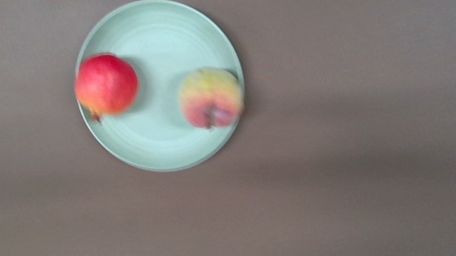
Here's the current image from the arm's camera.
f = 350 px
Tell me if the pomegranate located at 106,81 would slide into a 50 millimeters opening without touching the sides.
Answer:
Nope.
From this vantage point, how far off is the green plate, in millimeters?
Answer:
466
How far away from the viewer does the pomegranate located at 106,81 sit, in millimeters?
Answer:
425
